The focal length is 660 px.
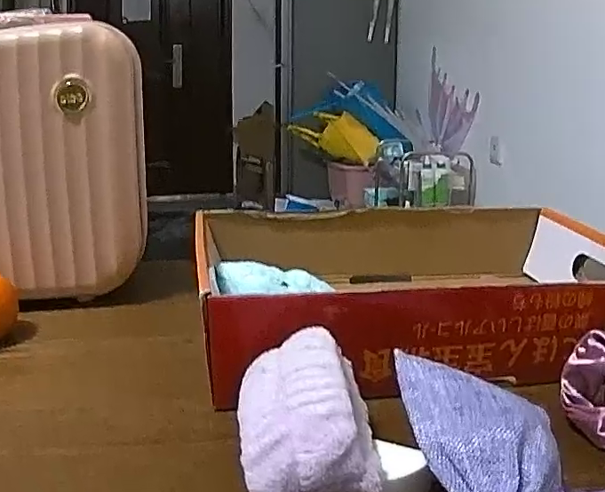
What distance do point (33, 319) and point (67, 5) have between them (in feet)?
15.075

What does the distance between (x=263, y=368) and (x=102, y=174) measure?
10.78 inches

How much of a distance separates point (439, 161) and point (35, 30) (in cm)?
171.7

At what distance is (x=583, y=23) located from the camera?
1.445 meters

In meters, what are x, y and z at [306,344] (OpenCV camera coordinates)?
(0.002, 0.047, 0.319)

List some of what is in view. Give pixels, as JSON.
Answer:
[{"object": "blue cloth", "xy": [266, 279]}]

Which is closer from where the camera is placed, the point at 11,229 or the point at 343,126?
the point at 11,229

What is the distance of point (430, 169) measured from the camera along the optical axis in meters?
2.050

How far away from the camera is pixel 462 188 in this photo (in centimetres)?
213.1

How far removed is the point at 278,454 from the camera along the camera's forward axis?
0.866ft

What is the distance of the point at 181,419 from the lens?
1.207 ft

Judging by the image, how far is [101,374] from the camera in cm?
42.3

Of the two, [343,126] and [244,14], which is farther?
[244,14]

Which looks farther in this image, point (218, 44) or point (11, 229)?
point (218, 44)

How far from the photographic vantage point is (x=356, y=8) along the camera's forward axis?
3.027 metres

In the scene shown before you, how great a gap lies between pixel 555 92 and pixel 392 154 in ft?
2.962

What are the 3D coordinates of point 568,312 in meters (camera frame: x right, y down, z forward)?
(0.167, 0.038, 0.394)

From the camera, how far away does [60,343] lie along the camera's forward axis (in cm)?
47.1
